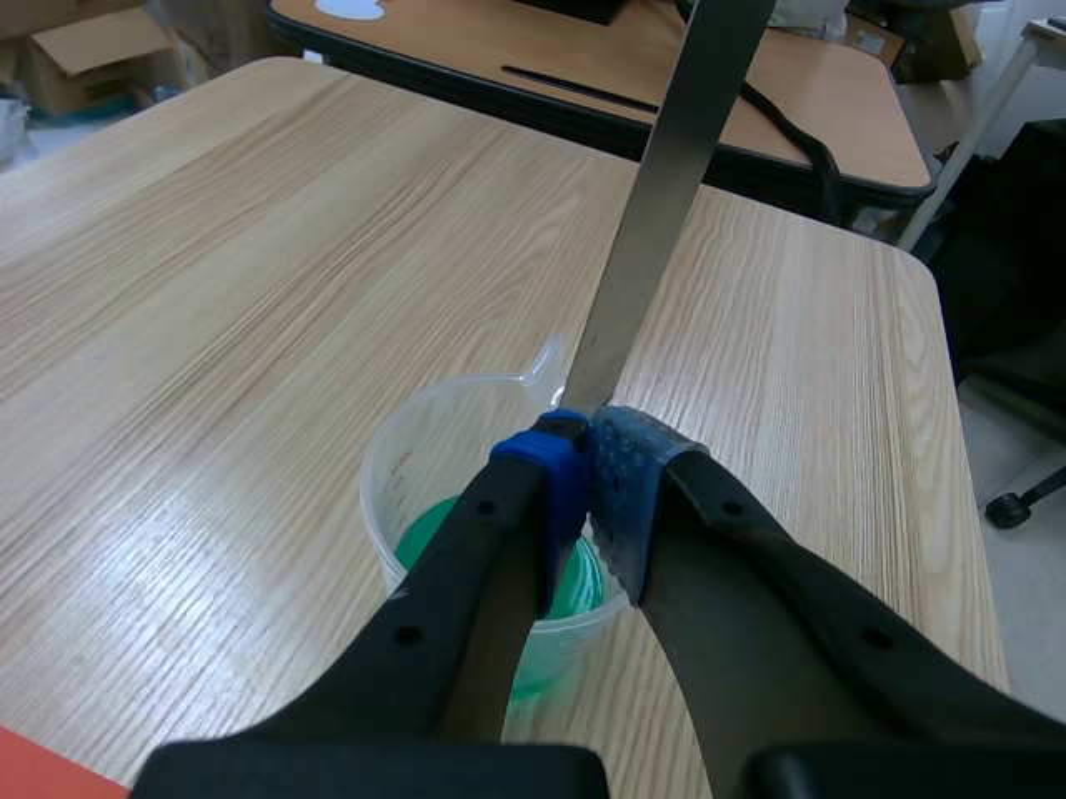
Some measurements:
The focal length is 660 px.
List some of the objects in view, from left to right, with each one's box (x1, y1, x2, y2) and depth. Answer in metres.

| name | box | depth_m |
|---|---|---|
| wooden desk | [0, 60, 1004, 797] | 0.356 |
| cardboard box | [18, 8, 170, 117] | 1.715 |
| wooden desk | [273, 0, 933, 206] | 0.626 |
| clear plastic measuring cup | [361, 338, 626, 699] | 0.228 |
| black office chair | [914, 120, 1066, 529] | 1.472 |

